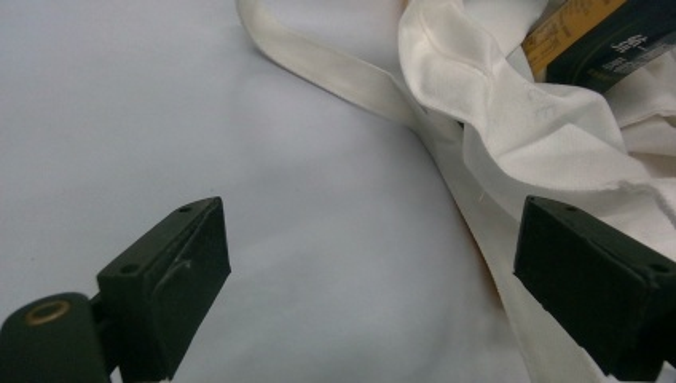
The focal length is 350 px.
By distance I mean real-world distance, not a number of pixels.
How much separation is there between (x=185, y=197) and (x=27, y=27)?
11.7cm

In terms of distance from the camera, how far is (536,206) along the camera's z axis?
0.086 m

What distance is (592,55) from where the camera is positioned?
0.558 ft

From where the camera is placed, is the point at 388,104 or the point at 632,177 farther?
the point at 388,104

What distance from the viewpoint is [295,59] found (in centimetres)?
20.1

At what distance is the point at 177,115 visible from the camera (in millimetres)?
175

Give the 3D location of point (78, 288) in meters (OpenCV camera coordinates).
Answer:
(-0.105, 0.039, 0.139)

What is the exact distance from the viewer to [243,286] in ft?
0.511

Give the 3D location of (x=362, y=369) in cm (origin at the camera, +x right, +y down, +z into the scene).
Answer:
(1.1, 8.1, 15.7)

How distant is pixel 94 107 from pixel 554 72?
236 mm

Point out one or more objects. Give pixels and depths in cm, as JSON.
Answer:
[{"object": "bag strap", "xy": [335, 72], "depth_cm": 20.1}]

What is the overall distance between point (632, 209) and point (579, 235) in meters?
0.073

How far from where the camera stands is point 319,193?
0.593 feet

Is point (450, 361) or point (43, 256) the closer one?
point (43, 256)

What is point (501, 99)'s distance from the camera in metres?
0.157

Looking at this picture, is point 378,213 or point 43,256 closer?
point 43,256

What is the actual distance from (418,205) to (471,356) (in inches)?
3.19

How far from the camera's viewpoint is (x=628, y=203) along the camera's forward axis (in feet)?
0.390
